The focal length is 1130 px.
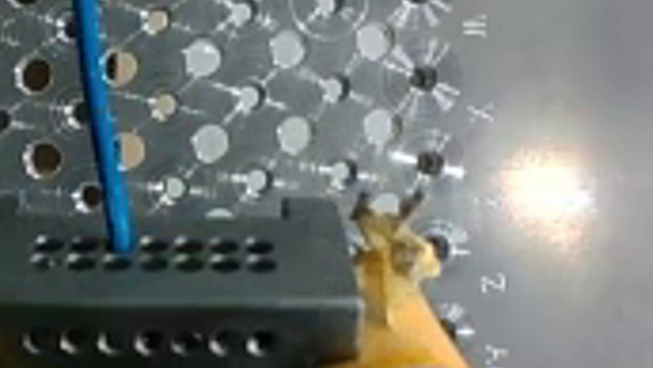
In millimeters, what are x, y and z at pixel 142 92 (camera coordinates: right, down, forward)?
(-43, -21, 263)

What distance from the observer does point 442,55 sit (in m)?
0.273

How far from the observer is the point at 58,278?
0.117 m

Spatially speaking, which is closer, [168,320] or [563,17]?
[168,320]

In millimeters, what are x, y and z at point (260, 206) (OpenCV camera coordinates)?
(-16, 5, 270)

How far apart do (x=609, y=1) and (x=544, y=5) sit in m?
0.015

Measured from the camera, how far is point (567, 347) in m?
0.282

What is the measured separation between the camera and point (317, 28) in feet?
0.881

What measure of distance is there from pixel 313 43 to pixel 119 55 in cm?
4.5

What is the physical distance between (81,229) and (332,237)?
0.091ft

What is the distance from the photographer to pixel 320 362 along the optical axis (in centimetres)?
11.8

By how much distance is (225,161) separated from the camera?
0.268m

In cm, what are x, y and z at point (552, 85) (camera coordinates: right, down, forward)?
(5.2, -2.3, 27.7)

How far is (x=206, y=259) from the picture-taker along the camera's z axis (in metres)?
0.121

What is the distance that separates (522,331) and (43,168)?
12.0cm

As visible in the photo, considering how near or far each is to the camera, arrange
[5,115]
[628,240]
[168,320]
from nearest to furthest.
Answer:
[168,320] < [5,115] < [628,240]

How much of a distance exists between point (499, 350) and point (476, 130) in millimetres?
53

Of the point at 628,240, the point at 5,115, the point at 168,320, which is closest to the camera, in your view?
the point at 168,320

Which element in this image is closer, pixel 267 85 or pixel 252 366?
pixel 252 366

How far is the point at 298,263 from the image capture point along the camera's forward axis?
0.121 meters

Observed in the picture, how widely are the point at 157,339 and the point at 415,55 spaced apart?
166 millimetres

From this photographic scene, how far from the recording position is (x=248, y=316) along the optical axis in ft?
0.378

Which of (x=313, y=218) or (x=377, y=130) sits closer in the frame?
(x=313, y=218)
